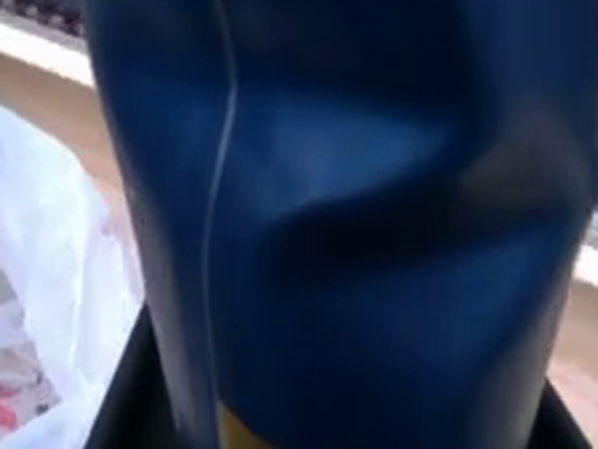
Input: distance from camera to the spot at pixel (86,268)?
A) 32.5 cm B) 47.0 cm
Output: B) 47.0 cm
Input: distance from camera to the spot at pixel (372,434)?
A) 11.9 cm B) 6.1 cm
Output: B) 6.1 cm
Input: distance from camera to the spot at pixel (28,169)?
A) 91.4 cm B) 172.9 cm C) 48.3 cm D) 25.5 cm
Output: C) 48.3 cm
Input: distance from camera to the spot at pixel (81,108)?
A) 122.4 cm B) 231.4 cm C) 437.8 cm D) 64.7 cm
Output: D) 64.7 cm
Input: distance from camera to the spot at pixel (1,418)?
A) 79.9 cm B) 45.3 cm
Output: B) 45.3 cm
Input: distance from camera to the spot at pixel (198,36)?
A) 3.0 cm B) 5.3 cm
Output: B) 5.3 cm
